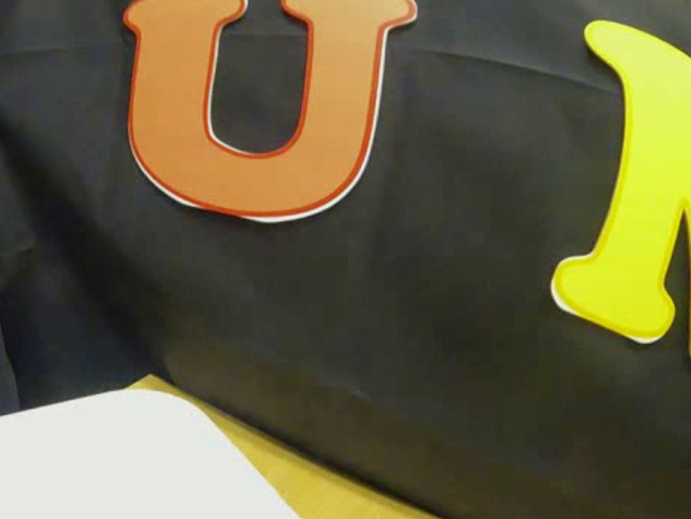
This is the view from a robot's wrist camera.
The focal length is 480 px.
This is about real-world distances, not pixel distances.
<question>If I drew a straight line from point (216, 222) to point (193, 86), how long would it be?</question>
<answer>About 16.4 cm</answer>
<question>What distance separates point (327, 293) from the camera?</question>
<answer>About 43.5 cm</answer>
<question>How far into the scene is point (268, 226), counting from the camera?</question>
<answer>About 44.5 cm</answer>
